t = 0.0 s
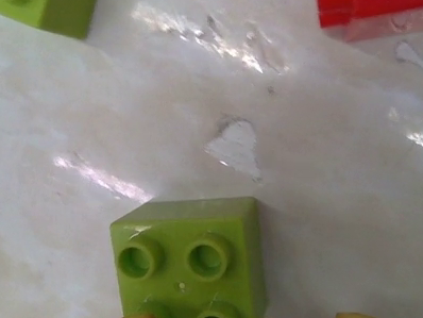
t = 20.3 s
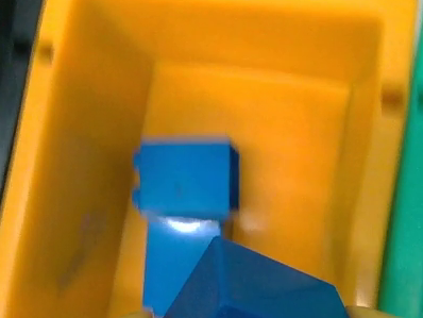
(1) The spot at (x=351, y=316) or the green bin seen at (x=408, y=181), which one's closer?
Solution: The spot at (x=351, y=316)
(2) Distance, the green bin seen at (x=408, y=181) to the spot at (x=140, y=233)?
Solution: 13.3 centimetres
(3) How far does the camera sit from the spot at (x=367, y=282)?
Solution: 11.5 centimetres
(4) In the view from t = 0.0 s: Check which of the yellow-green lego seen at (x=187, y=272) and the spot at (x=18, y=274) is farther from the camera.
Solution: The spot at (x=18, y=274)
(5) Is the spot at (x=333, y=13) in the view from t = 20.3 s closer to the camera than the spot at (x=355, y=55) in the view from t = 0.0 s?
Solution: Nope
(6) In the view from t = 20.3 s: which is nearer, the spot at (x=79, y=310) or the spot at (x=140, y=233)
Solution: The spot at (x=79, y=310)
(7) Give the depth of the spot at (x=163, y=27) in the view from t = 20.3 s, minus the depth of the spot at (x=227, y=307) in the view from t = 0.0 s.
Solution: 7.2 centimetres
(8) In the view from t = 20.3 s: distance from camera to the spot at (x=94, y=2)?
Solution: 15.1 centimetres
